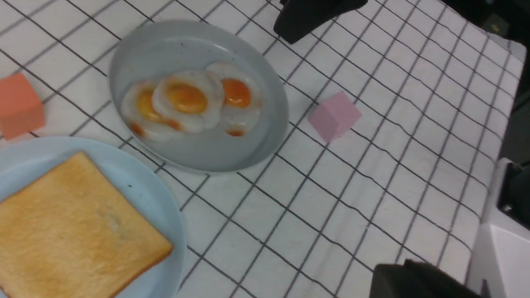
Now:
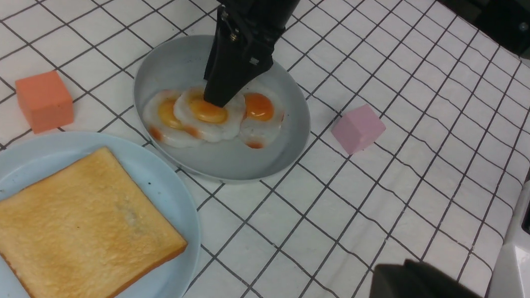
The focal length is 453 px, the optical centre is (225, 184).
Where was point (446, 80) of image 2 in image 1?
[417, 60]
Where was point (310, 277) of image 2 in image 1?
[297, 270]
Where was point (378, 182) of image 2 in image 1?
[357, 169]
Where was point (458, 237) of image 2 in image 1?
[436, 219]
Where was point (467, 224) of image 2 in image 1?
[444, 206]
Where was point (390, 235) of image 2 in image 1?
[372, 222]
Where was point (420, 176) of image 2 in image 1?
[396, 161]
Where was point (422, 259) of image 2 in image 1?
[403, 244]
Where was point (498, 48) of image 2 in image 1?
[466, 23]
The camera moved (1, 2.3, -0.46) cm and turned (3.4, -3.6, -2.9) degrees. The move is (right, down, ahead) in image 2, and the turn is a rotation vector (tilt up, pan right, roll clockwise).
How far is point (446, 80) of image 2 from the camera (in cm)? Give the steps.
Same point in image 1: (417, 60)
Lens distortion: small
With the camera's turn undone = (417, 60) rotated by (-3.4, 3.6, 2.9) degrees = (454, 96)
Shift in y = 96 − 80 = 16 px
Pixels from centre = 96 − 184 = -88 px
Depth = (focal length × move down − pixels from centre × move ahead) ÷ shift = (453 × 2.3 − (-88) × (-0.46)) ÷ 16 = (1041.9 − 40.48) ÷ 16 = 1001.42 ÷ 16 = 62.6 cm
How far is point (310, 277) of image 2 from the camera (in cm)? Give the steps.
Same point in image 1: (297, 270)
Lens distortion: small
With the camera's turn undone = (297, 270) rotated by (-3.4, 3.6, 2.9) degrees = (322, 304)
Shift in y = 304 − 277 = 27 px
Pixels from centre = 304 − 184 = 120 px
Depth = (focal length × move down − pixels from centre × move ahead) ÷ shift = (453 × 2.3 − 120 × (-0.46)) ÷ 27 = (1041.9 − (-55.2)) ÷ 27 = 1097.1 ÷ 27 = 40.6 cm
